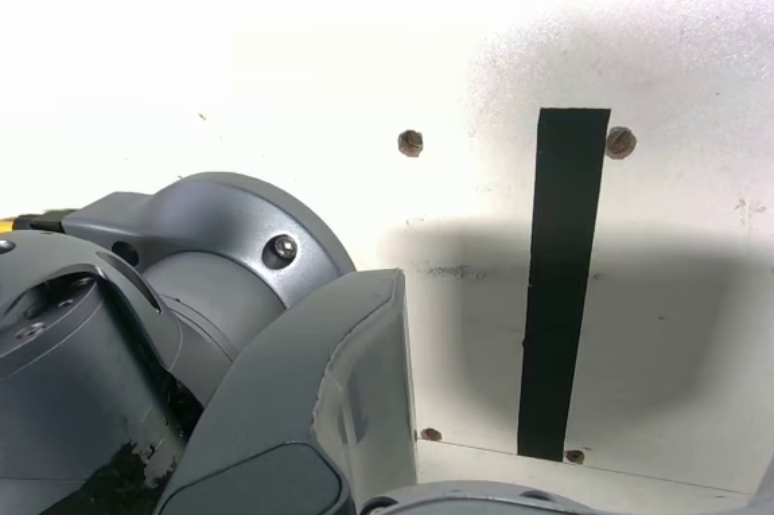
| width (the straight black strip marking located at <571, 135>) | 2 cm |
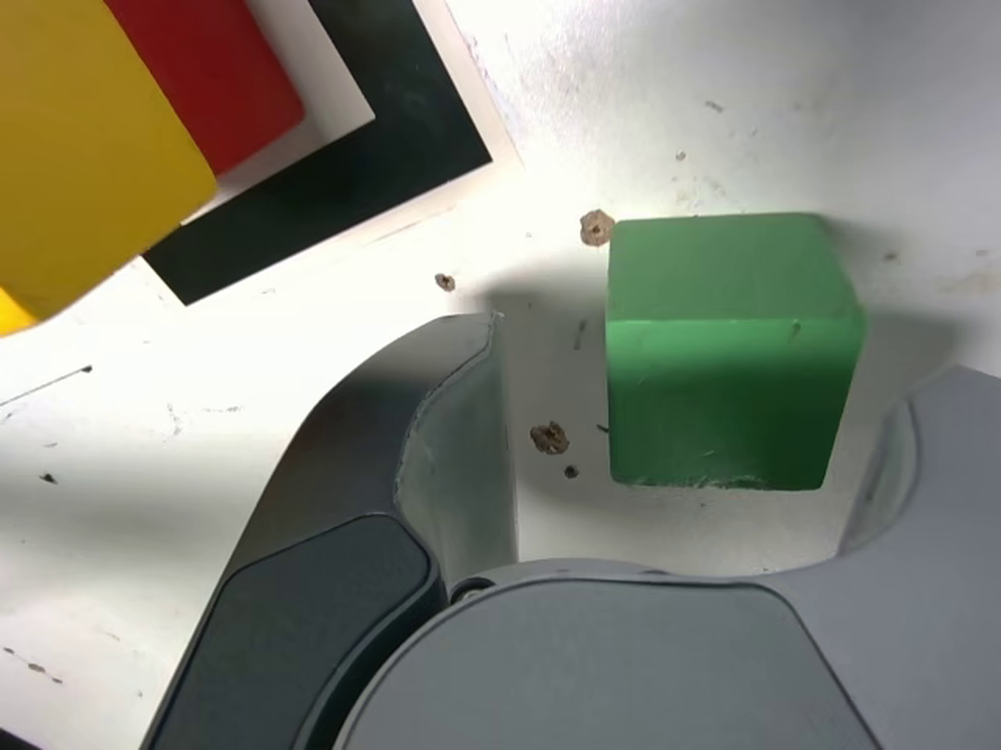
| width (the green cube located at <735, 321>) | 4 cm |
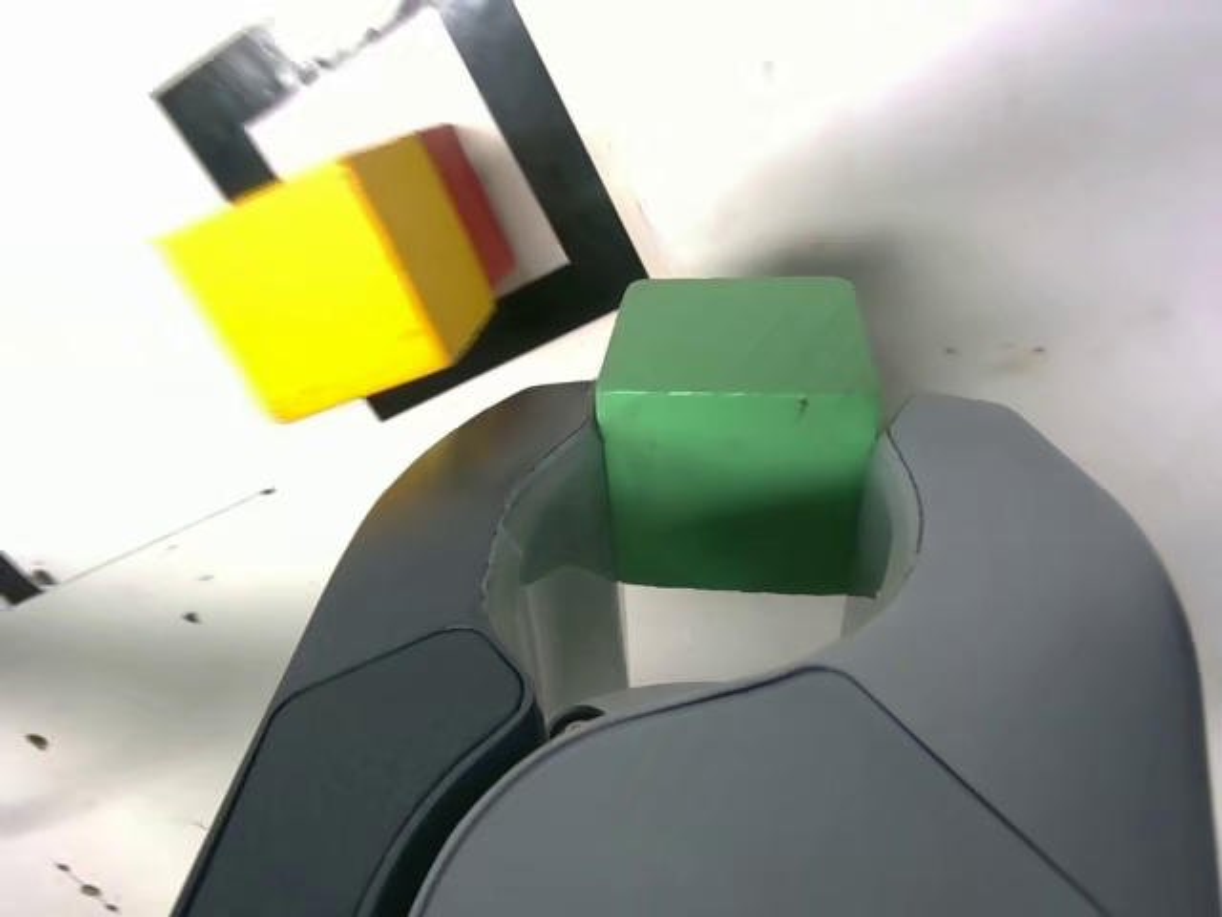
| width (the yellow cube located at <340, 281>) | 5 cm |
